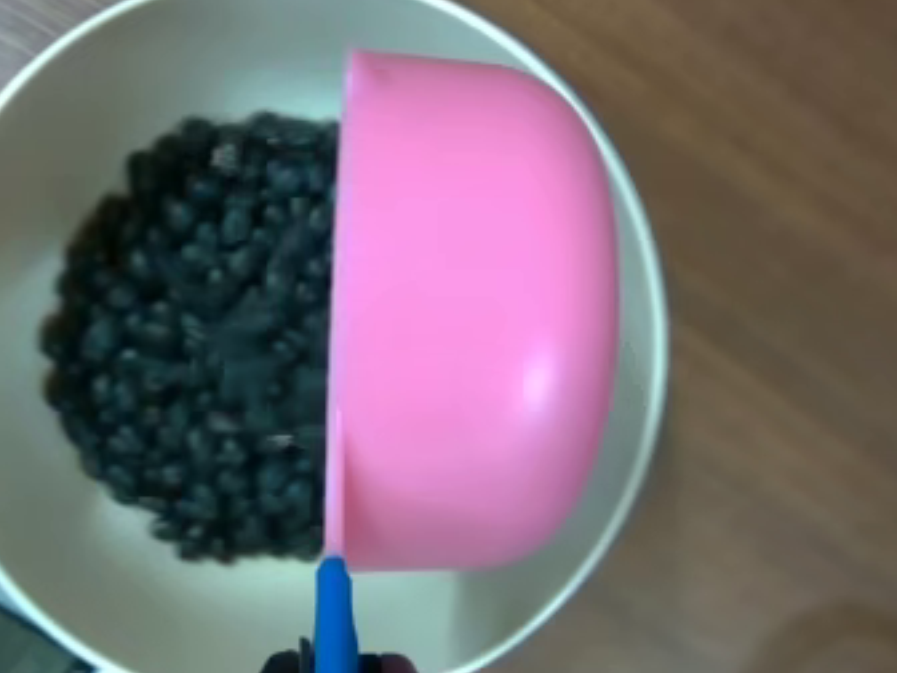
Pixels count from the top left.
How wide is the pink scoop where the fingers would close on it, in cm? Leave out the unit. 3.7
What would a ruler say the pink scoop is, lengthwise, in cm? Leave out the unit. 6.9
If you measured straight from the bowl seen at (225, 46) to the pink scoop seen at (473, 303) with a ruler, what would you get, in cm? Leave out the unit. 14.0
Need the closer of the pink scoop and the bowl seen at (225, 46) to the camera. pink scoop
